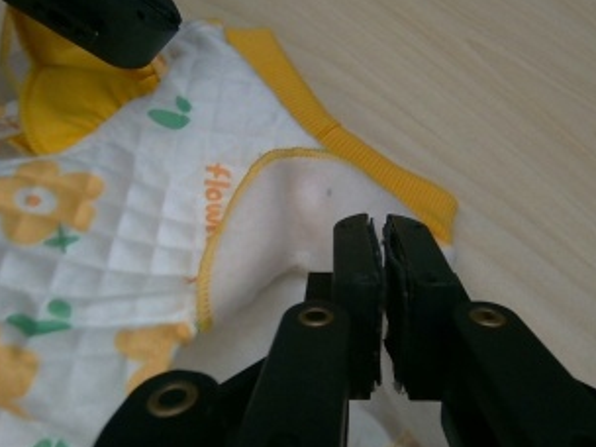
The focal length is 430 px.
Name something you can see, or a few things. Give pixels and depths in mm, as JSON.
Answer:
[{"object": "cloth", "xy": [73, 232], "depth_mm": 122}]

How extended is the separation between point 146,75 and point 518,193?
0.149 meters

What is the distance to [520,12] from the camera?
207 millimetres

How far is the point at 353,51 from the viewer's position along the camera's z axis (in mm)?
197

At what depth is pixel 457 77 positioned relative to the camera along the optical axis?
0.189 metres

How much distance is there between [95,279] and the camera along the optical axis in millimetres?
103

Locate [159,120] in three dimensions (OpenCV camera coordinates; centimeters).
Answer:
(-4.7, -3.5, 15.0)

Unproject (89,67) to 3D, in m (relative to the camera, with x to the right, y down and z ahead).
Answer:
(-0.071, -0.054, 0.154)

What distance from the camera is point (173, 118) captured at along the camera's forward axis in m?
0.152

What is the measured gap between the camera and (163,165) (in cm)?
13.5

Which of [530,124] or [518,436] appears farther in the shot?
[530,124]

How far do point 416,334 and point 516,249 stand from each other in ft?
0.339

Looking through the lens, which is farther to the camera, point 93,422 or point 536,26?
point 536,26

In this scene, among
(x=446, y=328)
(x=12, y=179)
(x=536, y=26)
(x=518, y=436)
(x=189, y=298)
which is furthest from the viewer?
(x=536, y=26)

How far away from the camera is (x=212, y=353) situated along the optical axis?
12.3 cm

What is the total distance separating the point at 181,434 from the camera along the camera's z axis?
53mm

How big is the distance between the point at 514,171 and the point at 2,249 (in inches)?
6.71
